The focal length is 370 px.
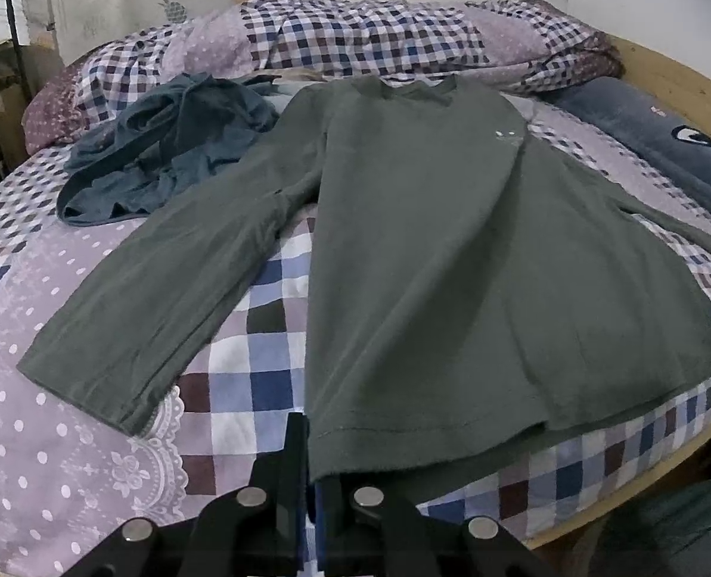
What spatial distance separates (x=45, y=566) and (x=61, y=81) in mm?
1080

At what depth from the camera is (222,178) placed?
0.36 meters

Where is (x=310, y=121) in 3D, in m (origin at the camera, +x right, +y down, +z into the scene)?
(-0.055, -0.231, 0.466)

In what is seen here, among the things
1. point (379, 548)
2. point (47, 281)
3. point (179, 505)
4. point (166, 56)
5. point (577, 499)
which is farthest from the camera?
point (166, 56)

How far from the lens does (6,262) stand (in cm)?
27.1

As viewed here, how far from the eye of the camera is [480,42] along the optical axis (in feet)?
2.76

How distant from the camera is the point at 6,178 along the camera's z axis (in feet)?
1.60

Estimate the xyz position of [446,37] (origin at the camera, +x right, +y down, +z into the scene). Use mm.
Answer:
(272, -687, 810)

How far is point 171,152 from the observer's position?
1.404 ft

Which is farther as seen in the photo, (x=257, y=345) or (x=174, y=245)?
(x=174, y=245)

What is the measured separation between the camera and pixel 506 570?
0.170ft

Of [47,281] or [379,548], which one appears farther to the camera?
[47,281]

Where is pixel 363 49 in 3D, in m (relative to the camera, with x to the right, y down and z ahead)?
(0.044, -0.620, 0.803)

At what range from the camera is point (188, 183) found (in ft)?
1.29

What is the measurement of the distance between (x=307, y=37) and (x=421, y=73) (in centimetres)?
31.4

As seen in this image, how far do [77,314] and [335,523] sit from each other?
0.813 feet

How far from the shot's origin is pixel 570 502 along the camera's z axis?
7.75 inches

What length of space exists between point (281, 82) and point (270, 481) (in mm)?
659

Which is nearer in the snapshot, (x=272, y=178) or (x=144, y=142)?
(x=272, y=178)

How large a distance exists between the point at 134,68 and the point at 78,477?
2.998 ft

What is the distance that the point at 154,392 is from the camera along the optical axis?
0.19 m

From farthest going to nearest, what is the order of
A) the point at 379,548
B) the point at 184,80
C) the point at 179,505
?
the point at 184,80, the point at 179,505, the point at 379,548

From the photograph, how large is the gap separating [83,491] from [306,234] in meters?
0.24
